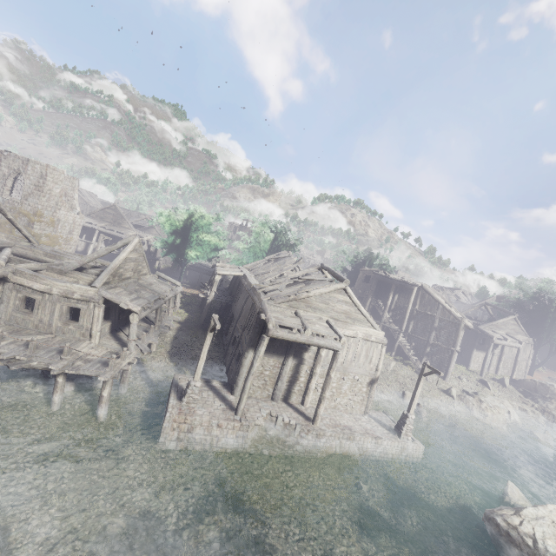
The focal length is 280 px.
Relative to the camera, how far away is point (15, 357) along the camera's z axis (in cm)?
1315

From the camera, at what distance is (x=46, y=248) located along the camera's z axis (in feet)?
74.5

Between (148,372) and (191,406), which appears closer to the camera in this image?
(191,406)

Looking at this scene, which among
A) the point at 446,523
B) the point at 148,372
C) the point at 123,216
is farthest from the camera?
the point at 123,216

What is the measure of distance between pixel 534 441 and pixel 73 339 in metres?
36.4

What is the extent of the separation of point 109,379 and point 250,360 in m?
7.29

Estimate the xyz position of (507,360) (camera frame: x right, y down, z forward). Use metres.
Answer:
(30.71, 10.97, 37.16)

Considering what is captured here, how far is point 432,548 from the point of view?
11617 mm

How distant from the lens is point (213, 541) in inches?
376

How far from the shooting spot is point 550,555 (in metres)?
11.0

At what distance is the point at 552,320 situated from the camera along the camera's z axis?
128 ft

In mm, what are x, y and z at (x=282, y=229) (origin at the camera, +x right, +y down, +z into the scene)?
(635, -6406, 36938)

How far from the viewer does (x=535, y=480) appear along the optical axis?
1869cm

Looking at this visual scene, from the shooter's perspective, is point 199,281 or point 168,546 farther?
point 199,281

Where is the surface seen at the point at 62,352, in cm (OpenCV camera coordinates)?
(-1094, 378, 1414)

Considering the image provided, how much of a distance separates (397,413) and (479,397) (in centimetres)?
1141

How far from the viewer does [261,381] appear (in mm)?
17297

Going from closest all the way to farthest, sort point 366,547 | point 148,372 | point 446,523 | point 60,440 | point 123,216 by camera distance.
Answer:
point 366,547
point 60,440
point 446,523
point 148,372
point 123,216

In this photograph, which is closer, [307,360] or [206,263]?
[307,360]

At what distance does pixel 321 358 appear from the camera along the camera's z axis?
704 inches

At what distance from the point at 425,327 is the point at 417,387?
15.7 m

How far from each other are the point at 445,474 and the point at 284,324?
13560 millimetres

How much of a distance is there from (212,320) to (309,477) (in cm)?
910
